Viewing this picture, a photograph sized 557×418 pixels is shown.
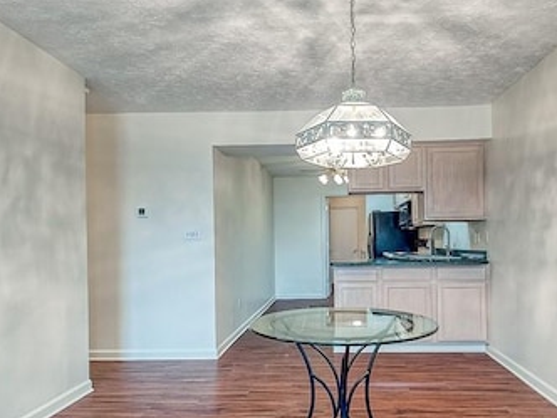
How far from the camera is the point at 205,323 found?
435 cm

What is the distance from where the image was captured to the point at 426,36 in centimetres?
277

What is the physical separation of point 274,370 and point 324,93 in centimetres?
238

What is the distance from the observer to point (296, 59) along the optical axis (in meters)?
3.15

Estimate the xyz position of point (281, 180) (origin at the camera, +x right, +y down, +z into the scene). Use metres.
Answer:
(0.08, -0.49, 8.41)

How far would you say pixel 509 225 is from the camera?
3.78 metres

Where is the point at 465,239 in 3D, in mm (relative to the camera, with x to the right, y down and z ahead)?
(2064, 338, 4875)

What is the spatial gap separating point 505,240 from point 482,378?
1.20 m

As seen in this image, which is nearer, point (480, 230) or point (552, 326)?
point (552, 326)

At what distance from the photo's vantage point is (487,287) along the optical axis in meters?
4.23

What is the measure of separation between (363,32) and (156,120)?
2434 mm

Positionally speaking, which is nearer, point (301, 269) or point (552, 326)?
point (552, 326)

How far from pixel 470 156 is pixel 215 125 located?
2.49 m

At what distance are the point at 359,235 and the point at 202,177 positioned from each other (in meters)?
5.83

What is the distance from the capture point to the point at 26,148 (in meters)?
2.94

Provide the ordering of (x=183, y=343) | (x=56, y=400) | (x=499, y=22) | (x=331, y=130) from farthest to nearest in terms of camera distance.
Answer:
1. (x=183, y=343)
2. (x=56, y=400)
3. (x=499, y=22)
4. (x=331, y=130)

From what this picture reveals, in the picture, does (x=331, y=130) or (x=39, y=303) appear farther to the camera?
(x=39, y=303)

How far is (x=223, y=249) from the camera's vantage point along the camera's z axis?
4.81 metres

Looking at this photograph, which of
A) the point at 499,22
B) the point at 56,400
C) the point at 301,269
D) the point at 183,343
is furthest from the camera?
the point at 301,269

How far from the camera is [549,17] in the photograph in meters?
2.51

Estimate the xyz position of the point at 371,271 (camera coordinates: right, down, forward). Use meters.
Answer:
(0.92, 0.61, 4.40)

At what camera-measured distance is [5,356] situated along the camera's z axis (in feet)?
8.76

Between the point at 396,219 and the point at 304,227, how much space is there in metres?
2.20
